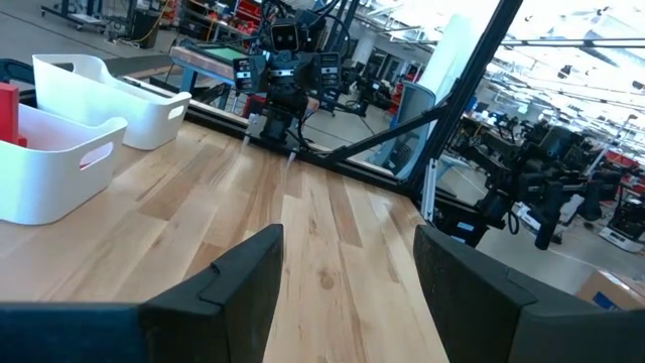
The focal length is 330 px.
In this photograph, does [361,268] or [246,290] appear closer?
[246,290]

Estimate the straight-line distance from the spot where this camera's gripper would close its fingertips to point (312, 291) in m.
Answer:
0.278

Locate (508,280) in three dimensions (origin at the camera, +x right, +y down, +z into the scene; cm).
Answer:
(3.9, 2.0, 6.9)

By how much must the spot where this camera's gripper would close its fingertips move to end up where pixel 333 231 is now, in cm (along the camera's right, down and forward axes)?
(0.3, 5.4, 40.4)

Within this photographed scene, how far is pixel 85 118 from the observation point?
48.8cm

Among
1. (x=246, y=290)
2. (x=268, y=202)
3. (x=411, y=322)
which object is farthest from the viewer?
(x=268, y=202)

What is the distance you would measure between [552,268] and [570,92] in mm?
2139

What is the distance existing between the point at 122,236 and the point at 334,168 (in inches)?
19.94

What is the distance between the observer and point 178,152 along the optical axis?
0.556 m

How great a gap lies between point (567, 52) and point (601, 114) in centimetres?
81.1

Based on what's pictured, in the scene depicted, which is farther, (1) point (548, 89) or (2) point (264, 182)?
(1) point (548, 89)

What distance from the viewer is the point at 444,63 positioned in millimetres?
2773

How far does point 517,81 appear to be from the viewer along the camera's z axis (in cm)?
405.4

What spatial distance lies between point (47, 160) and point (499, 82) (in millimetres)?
4786

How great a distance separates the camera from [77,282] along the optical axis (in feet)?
0.876

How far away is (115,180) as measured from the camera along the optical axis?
414 mm

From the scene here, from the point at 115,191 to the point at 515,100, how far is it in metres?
4.634

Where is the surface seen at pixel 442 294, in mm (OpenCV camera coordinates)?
(32, 30, 87)

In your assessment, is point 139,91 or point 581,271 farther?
point 581,271

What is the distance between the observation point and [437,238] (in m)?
0.093

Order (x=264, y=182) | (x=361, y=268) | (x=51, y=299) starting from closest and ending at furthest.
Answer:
1. (x=51, y=299)
2. (x=361, y=268)
3. (x=264, y=182)

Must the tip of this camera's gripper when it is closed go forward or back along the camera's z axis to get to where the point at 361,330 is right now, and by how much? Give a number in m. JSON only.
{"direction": "forward", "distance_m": 0.233}

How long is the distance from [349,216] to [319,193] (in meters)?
0.081

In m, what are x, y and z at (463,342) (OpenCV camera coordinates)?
(0.033, 0.038, 0.078)

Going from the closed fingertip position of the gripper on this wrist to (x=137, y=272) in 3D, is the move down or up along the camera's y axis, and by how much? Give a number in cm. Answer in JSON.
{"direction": "down", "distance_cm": 6.3}

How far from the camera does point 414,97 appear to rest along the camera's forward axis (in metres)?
2.240

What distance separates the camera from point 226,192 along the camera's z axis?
0.496m
